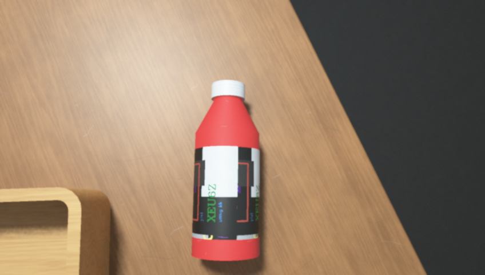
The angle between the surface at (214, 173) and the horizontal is 22°.
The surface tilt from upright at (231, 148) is 85°.
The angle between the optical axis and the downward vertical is 10°.
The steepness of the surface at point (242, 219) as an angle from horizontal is 27°.
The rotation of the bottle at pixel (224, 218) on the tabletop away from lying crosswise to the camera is 89°.
